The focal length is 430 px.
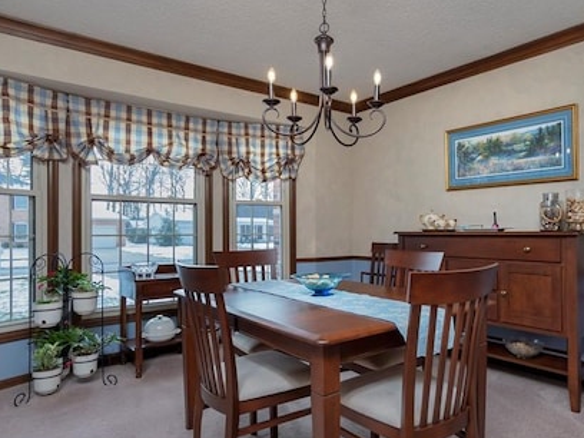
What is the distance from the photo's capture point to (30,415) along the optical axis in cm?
269

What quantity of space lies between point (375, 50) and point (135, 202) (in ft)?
7.76

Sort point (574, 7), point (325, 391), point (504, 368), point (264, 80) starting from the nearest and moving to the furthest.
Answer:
point (325, 391) < point (574, 7) < point (504, 368) < point (264, 80)

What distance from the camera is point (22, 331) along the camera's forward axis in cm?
327

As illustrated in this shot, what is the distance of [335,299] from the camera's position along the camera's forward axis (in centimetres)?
209

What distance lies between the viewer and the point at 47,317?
3.11 meters

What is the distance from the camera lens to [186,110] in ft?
12.8

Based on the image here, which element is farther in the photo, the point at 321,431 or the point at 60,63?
the point at 60,63

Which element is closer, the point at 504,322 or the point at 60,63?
the point at 504,322

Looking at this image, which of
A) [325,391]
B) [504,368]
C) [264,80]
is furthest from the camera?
[264,80]

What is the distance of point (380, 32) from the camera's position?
9.86 feet

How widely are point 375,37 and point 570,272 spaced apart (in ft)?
6.81

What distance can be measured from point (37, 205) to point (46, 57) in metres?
1.05

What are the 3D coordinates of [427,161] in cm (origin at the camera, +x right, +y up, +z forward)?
(129, 54, 392)

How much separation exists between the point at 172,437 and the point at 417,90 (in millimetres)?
3432

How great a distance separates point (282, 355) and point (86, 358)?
1.84 meters

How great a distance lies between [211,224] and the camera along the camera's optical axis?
4.13 meters

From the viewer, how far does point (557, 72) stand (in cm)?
292

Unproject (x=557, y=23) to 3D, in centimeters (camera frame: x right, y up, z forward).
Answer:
(181, 133, 275)

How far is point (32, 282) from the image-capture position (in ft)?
10.8

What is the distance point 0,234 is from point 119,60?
4.98ft

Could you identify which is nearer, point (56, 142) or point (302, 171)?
point (56, 142)

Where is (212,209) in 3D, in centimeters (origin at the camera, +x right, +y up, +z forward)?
(-72, 8, 415)
